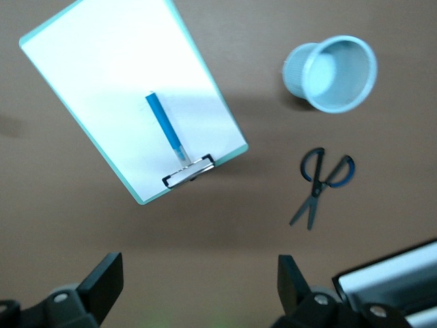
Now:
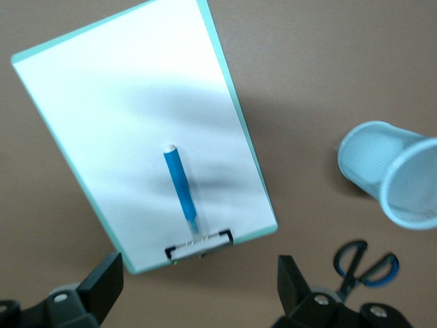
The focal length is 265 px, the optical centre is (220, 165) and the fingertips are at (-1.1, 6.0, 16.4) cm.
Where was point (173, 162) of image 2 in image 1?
[154, 103]
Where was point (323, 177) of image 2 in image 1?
[276, 98]
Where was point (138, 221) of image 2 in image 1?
[137, 158]
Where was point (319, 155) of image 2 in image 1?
[269, 80]
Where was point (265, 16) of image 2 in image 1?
out of view
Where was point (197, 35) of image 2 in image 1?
out of view
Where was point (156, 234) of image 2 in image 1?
[153, 167]
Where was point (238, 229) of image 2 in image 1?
[216, 152]
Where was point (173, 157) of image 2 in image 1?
[153, 99]
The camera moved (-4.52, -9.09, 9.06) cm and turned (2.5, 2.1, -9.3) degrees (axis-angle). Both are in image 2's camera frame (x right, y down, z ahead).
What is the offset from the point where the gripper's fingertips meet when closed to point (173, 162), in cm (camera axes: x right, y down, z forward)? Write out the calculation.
In image 1: (154, 103)
Lens distortion: small
Without the rotation = (154, 103) rotated by (-2.5, -2.1, 9.3) degrees = (154, 104)
Shift in y = 104 - 162 = -58 px
Pixels from centre = 104 - 165 = -61 px
Depth = (focal length × move down - pixels from centre × move ahead) / shift = (265 × (-9.09) - (-61) × 9.06) / (-58) = (-2408.85 - (-552.66)) / (-58) = -1856.19 / (-58) = 32.0 cm
Right of the camera = (x - centre x) × depth / focal length = (173 - 220) × 32.0 / 265 = -5.7 cm
Down from the camera = (y - centre y) × depth / focal length = (162 - 165) × 32.0 / 265 = -0.4 cm
From the fingertips = (right, down, depth) - fingertips = (-5.7, -0.4, 32.0) - (-1.1, 6.0, 16.4) = (-4.6, -6.4, 15.6) cm
Would closing now pinch that exact spot? no
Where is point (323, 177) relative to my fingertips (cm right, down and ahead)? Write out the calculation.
In image 1: (276, 98)
Lens distortion: small
Without the rotation = (276, 98) rotated by (-2.5, -2.1, 9.3) degrees = (274, 120)
Shift in y = 120 - 177 = -57 px
Pixels from centre = 120 - 165 = -45 px
Depth = (focal length × move down - pixels from centre × move ahead) / shift = (265 × (-9.09) - (-45) × 9.06) / (-57) = (-2408.85 - (-407.7)) / (-57) = -2001.15 / (-57) = 35.1 cm
Right of the camera ≈ 13.8 cm
Down from the camera ≈ 1.6 cm
From the fingertips = (right, down, depth) - fingertips = (13.8, 1.6, 35.1) - (-1.1, 6.0, 16.4) = (14.9, -4.4, 18.7) cm
Would closing now pinch that exact spot? no
